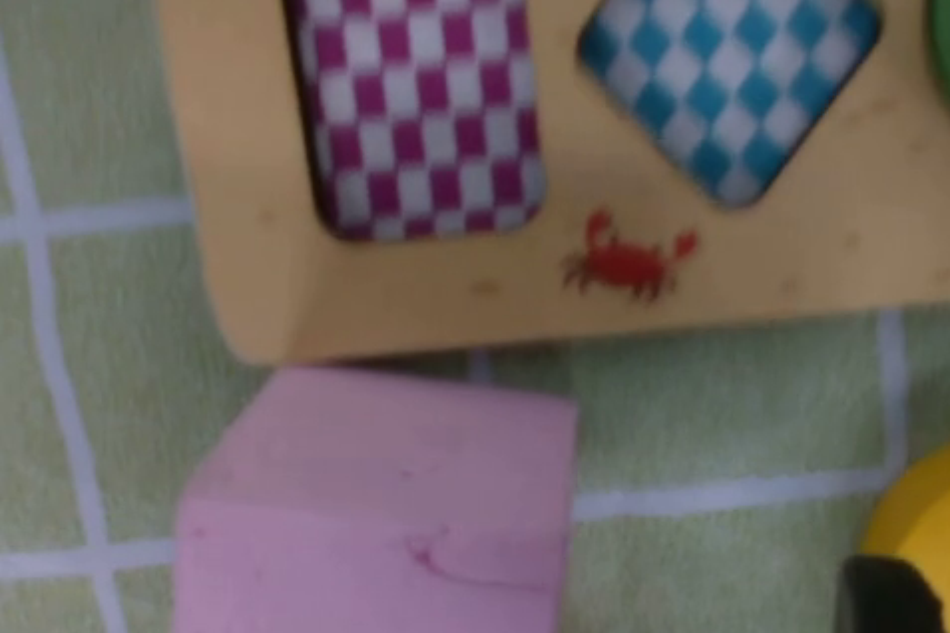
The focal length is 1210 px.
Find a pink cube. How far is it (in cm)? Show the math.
Pixel: (359, 610)
Edges: (173, 584), (559, 606)
Span in pixels = √((559 - 173)² + (606 - 584)²) = 387 px
Actual span ≈ 3.3 cm
Distance from the camera = focal length × actual span / span in pixels = 1210 × 3.3 / 387 = 10.3 cm
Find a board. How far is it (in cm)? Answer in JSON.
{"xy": [837, 253], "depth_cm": 12.9}
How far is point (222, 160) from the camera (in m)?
0.13
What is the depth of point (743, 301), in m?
0.13
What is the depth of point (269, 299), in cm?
13.0
